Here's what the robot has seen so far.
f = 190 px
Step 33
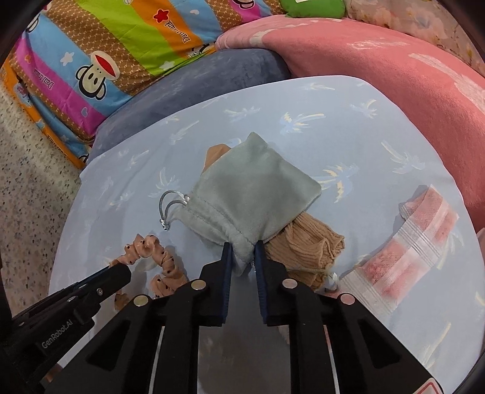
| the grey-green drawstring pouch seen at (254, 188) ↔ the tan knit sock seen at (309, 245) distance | 52 millimetres. |
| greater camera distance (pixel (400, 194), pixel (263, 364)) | Pixel (400, 194). |
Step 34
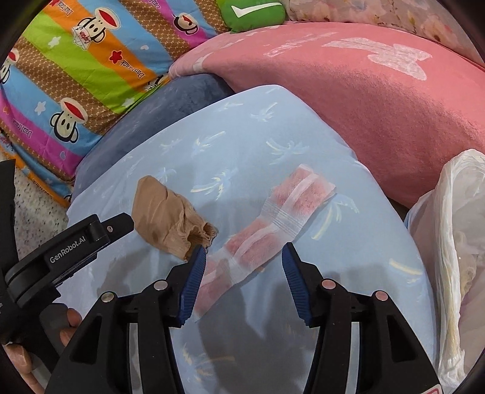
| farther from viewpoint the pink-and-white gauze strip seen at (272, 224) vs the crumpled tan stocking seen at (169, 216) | The crumpled tan stocking. |
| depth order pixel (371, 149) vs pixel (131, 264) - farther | Pixel (371, 149). |
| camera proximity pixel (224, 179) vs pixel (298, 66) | Pixel (224, 179). |
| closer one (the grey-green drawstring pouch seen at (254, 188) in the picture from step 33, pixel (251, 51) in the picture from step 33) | The grey-green drawstring pouch seen at (254, 188) in the picture from step 33. |
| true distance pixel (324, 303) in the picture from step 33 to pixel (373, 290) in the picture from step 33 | 48 millimetres. |
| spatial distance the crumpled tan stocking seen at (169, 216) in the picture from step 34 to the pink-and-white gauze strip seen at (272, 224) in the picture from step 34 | 107 millimetres. |
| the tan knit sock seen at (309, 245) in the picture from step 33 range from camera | 111 millimetres. |
